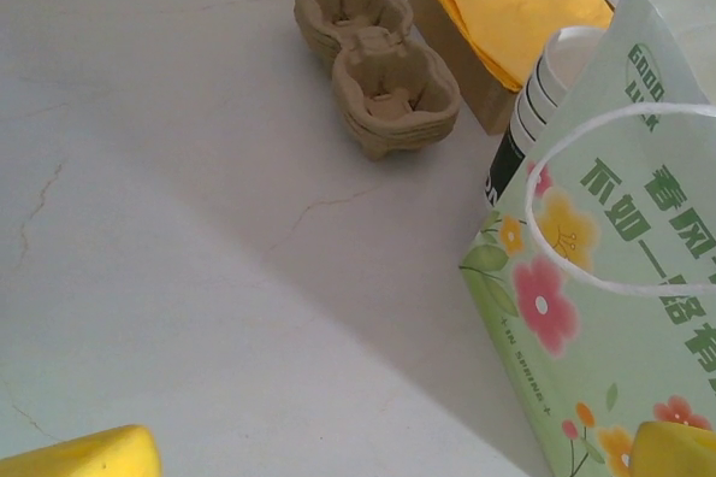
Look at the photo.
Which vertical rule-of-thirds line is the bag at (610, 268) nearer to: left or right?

Right.

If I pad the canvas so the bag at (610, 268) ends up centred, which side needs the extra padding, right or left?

Right.

